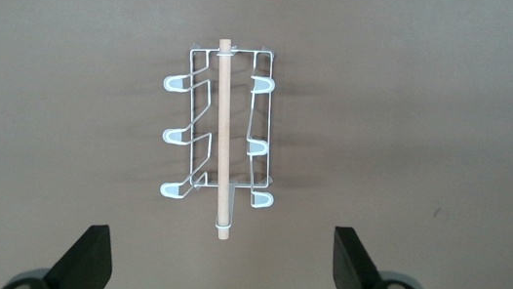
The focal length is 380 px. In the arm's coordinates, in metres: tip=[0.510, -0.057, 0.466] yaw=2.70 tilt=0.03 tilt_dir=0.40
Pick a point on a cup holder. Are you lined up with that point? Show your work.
Cup holder: pixel (222, 132)
Spot straight below the gripper: (245, 113)
Offset right in the picture ≈ -0.024 m
Offset up in the picture ≈ 0.000 m
Picture right, in the arm's axes = (cos(yaw), sin(yaw)) = (cos(2.70), sin(2.70)) = (-0.904, 0.427)
Picture up, in the arm's axes = (-sin(yaw), cos(yaw)) = (-0.427, -0.904)
Move = offset right × picture right + offset up × picture up = -0.024 × (-0.904, 0.427) + 0.000 × (-0.427, -0.904) = (0.022, -0.010) m
Goal = tip + move = (0.510, -0.057) + (0.022, -0.010) = (0.532, -0.067) m
Distance to move = √(0.022² + (-0.010)²) = 0.024 m
Lined up (within 0.02 m)? 0.024 ≥ 0.02, so no
